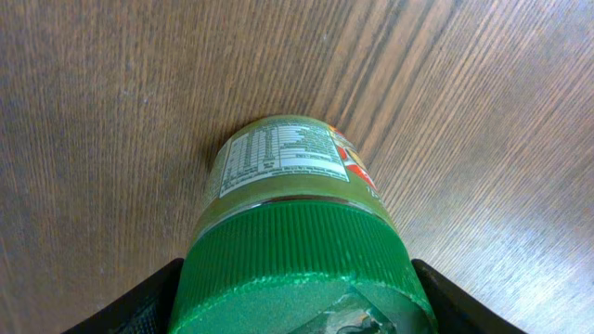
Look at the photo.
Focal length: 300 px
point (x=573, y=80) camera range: 128 mm
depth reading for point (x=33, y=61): 110 mm
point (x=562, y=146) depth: 145 mm
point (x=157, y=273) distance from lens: 81 mm
